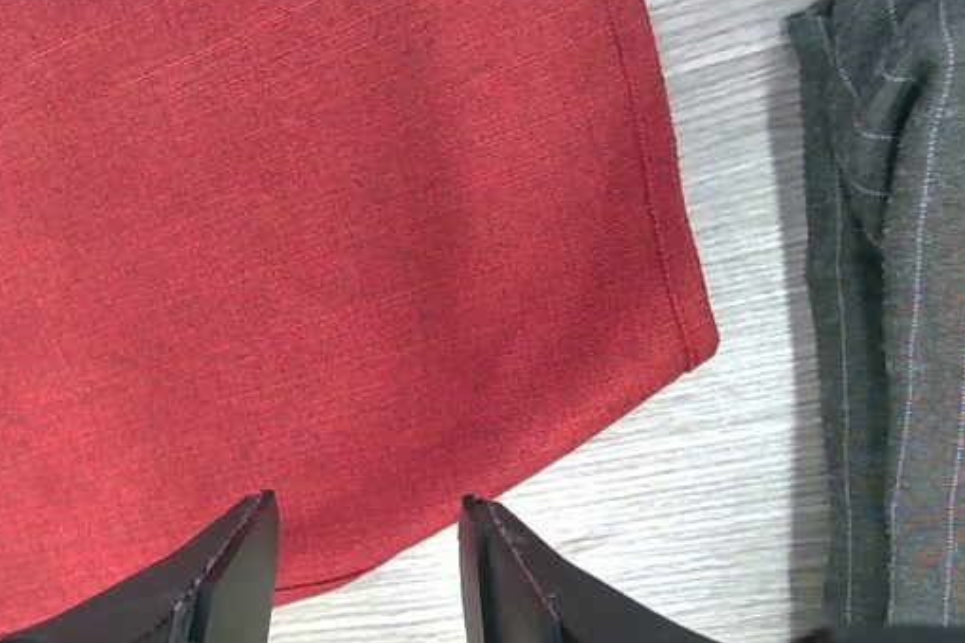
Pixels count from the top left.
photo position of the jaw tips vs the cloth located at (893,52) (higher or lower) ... lower
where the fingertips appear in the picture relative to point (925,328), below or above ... below
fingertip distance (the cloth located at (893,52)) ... 6 in
